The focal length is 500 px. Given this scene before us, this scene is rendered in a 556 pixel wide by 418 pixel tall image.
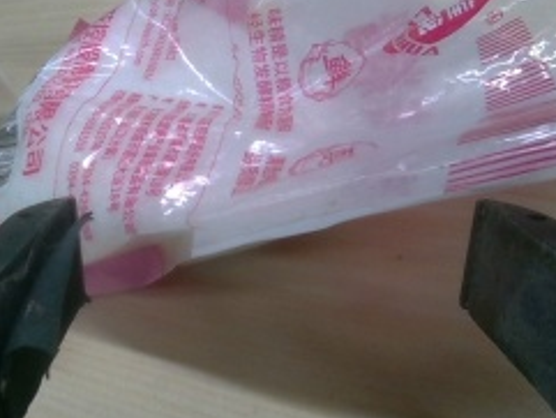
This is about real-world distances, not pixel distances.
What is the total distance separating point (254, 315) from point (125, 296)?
0.146 ft

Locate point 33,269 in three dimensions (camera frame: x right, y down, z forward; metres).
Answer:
(-0.038, 0.009, 0.074)

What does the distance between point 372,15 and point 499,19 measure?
31 mm

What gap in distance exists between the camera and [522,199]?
15.9 cm

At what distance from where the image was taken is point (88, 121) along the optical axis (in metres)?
0.137

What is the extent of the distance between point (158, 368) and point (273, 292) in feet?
0.134

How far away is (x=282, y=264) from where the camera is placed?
0.160m

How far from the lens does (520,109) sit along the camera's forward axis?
0.113 metres

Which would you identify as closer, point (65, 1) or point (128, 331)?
point (128, 331)

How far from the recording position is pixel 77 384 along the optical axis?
14.8 centimetres

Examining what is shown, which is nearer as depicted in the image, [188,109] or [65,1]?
[188,109]

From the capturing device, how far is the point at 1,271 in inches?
2.60

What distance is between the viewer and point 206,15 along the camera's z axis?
0.157m

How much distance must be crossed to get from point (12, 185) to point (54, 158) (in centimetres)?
1.7

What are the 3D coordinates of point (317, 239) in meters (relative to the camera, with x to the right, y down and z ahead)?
(0.012, 0.009, 0.162)

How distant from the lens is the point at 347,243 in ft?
0.523

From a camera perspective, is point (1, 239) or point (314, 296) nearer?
point (1, 239)

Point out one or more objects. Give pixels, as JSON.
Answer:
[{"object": "bag", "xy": [291, 132]}]
